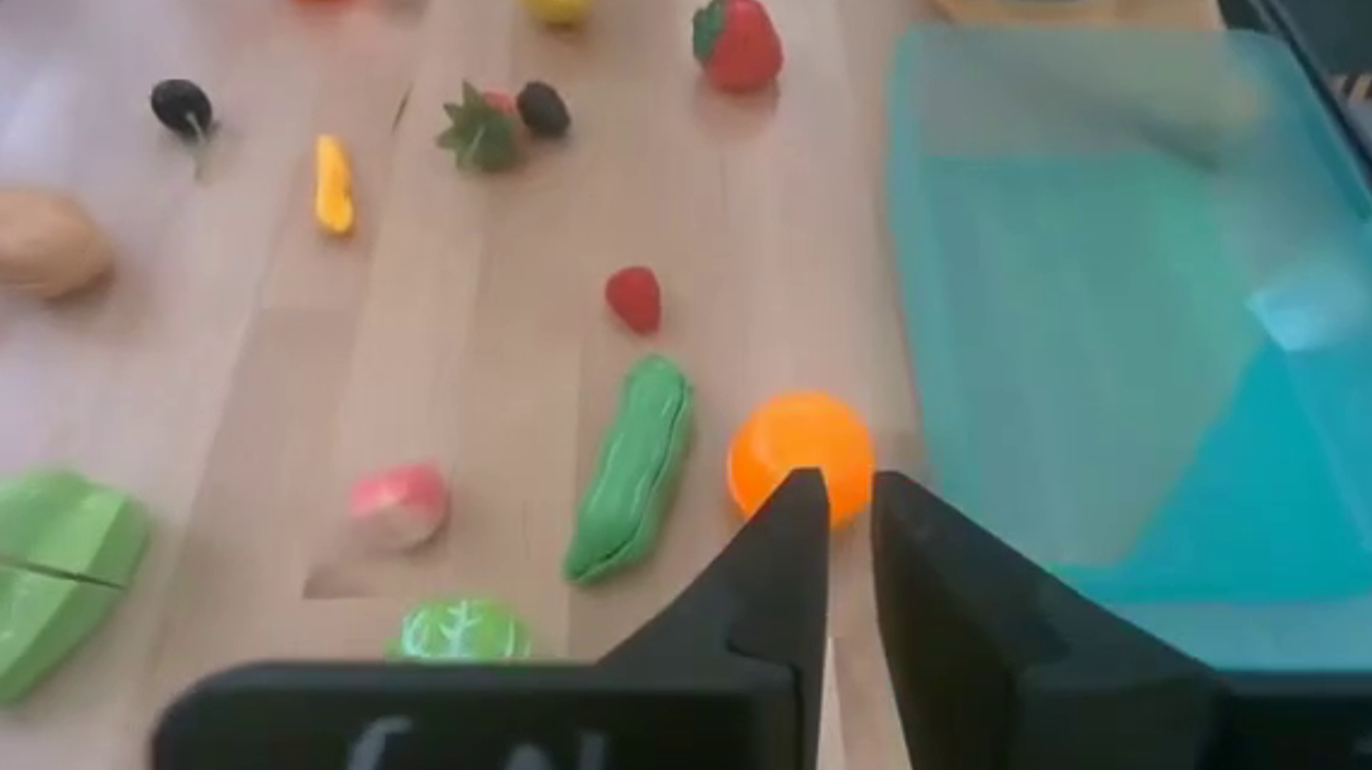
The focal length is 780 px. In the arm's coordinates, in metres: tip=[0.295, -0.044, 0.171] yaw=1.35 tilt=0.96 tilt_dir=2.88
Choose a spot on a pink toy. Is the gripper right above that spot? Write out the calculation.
Pink toy: pixel (398, 504)
Going straight down, the gripper lands at: (767, 753)
Gap right in the image ≈ -0.131 m
Gap up in the image ≈ 0.073 m
Image right, in the arm's axes = (cos(yaw), sin(yaw)) = (cos(1.35), sin(1.35)) = (0.219, 0.976)
Image up, in the arm's axes = (-sin(yaw), cos(yaw)) = (-0.976, 0.219)
Move = gap right · image right + gap up · image up = -0.131 · (0.219, 0.976) + 0.073 · (-0.976, 0.219) = (-0.100, -0.112) m
Target = tip + move = (0.295, -0.044) + (-0.100, -0.112) = (0.195, -0.156) m
Distance to move = √((-0.100)² + (-0.112)²) = 0.150 m
Lined up (within 0.02 m)? 0.150 ≥ 0.02, so no
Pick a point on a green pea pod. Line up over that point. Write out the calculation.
Green pea pod: pixel (634, 484)
Going straight down, the gripper lands at: (767, 753)
Gap right in the image ≈ -0.049 m
Gap up in the image ≈ 0.082 m
Image right, in the arm's axes = (cos(yaw), sin(yaw)) = (cos(1.35), sin(1.35)) = (0.219, 0.976)
Image up, in the arm's axes = (-sin(yaw), cos(yaw)) = (-0.976, 0.219)
Move = gap right · image right + gap up · image up = -0.049 · (0.219, 0.976) + 0.082 · (-0.976, 0.219) = (-0.091, -0.030) m
Target = tip + move = (0.295, -0.044) + (-0.091, -0.030) = (0.204, -0.074) m
Distance to move = √((-0.091)² + (-0.030)²) = 0.096 m
Lined up to begin with (within 0.02 m)? 0.096 ≥ 0.02, so no
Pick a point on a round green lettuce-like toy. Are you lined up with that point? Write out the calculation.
Round green lettuce-like toy: pixel (458, 629)
Going straight down, the gripper lands at: (767, 753)
Gap right in the image ≈ -0.096 m
Gap up in the image ≈ 0.027 m
Image right, in the arm's axes = (cos(yaw), sin(yaw)) = (cos(1.35), sin(1.35)) = (0.219, 0.976)
Image up, in the arm's axes = (-sin(yaw), cos(yaw)) = (-0.976, 0.219)
Move = gap right · image right + gap up · image up = -0.096 · (0.219, 0.976) + 0.027 · (-0.976, 0.219) = (-0.047, -0.088) m
Target = tip + move = (0.295, -0.044) + (-0.047, -0.088) = (0.248, -0.132) m
Distance to move = √((-0.047)² + (-0.088)²) = 0.100 m
Lined up (within 0.02 m)? 0.100 ≥ 0.02, so no
